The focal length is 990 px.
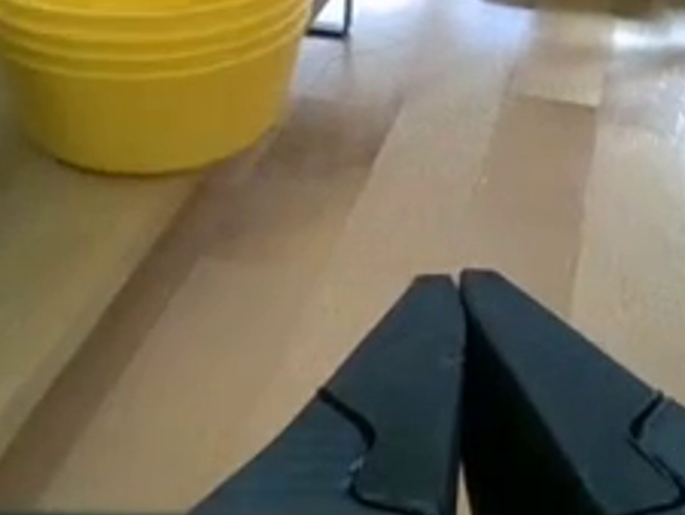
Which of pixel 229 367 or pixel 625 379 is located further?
pixel 229 367

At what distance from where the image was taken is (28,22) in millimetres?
293

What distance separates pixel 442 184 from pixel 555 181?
0.051m

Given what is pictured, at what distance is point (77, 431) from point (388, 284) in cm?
12.4

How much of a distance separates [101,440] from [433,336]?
239 millimetres

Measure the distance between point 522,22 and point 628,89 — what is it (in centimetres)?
9.1

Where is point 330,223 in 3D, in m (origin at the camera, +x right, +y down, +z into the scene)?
(-0.005, -0.014, 0.405)

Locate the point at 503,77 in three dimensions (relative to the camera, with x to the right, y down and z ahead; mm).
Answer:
(85, -95, 514)

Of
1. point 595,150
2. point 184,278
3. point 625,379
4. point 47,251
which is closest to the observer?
point 625,379

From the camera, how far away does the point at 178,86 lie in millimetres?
308

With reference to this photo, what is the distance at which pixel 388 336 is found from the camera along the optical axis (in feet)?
0.292

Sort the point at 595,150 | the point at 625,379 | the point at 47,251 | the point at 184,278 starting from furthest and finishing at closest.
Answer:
the point at 595,150 > the point at 184,278 > the point at 47,251 > the point at 625,379

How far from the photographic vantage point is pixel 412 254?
39.0 cm

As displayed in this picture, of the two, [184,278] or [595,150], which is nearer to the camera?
[184,278]

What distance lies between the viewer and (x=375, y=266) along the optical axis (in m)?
0.383

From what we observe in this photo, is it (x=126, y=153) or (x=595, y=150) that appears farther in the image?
(x=595, y=150)

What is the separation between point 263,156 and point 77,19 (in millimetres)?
162

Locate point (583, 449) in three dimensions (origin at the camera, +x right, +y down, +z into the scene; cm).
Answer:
(1.6, 1.3, 6.8)

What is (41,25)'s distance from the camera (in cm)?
29.2

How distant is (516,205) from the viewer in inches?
16.53

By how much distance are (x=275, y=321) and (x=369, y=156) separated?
0.118 meters

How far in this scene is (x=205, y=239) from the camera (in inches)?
15.41

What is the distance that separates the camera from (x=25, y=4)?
28.9 cm
